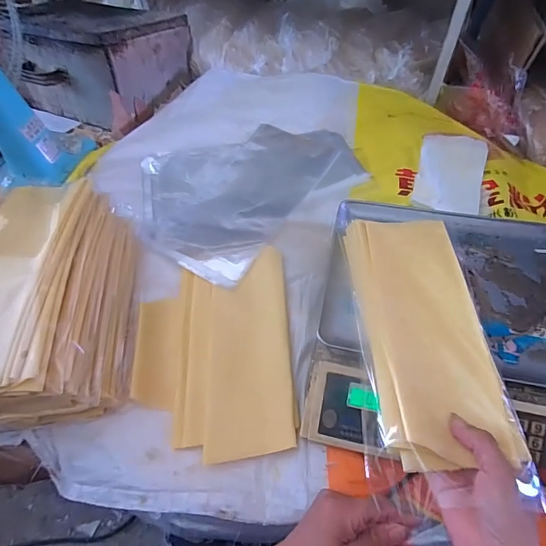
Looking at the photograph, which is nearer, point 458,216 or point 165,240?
point 458,216

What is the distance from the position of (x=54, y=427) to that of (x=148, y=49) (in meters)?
0.742

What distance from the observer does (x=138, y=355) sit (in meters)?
0.509

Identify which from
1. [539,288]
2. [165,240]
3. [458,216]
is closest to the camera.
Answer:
[539,288]

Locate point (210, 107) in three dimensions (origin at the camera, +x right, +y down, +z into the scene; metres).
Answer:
(-0.134, -0.359, 0.813)

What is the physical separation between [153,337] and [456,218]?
456 mm

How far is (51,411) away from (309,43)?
875mm

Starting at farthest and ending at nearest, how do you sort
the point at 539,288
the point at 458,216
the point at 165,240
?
the point at 165,240
the point at 458,216
the point at 539,288

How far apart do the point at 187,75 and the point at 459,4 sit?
61.4cm

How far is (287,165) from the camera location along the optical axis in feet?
2.395

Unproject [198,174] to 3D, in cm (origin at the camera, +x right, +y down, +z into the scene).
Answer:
(-14.3, -19.4, 74.0)

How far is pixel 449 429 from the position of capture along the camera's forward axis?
1.101 ft

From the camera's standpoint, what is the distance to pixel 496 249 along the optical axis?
499mm

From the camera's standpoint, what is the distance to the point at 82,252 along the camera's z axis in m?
0.507

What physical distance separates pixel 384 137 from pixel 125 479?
704mm

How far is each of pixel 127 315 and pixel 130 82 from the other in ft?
1.761

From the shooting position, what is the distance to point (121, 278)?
549 millimetres

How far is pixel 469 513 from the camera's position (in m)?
0.295

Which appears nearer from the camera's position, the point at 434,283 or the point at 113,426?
the point at 434,283

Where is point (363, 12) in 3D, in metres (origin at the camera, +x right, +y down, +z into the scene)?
(0.244, -0.704, 0.973)

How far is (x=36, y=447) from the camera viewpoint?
489 mm

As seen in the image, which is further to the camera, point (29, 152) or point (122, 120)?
point (122, 120)

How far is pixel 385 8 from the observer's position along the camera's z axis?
1.007 m
